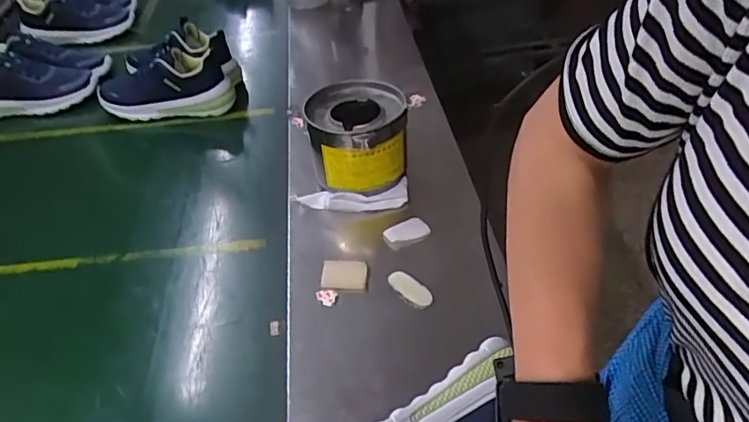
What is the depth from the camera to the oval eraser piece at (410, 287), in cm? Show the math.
Opposite edges: (390, 273), (431, 304)
Real span across the line of sight ≈ 6.0 cm
Apparent span = √((431 - 390)² + (304 - 273)²) = 51 px
Focal length ≈ 540 px
Depth = focal length × real span / apparent span = 540 × 6.0 / 51 = 63.5 cm
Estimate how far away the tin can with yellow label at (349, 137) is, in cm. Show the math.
Opposite edges: (356, 79), (356, 193)
Real span across the line of sight ≈ 16.1 cm
Apparent span = 193 - 79 = 114 px
Depth = focal length × real span / apparent span = 540 × 16.1 / 114 = 76.3 cm
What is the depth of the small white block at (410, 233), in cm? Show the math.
Opposite edges: (385, 242), (427, 224)
Real span across the line of sight ≈ 5.9 cm
Apparent span = √((427 - 385)² + (242 - 224)²) = 46 px
Depth = focal length × real span / apparent span = 540 × 5.9 / 46 = 69.3 cm
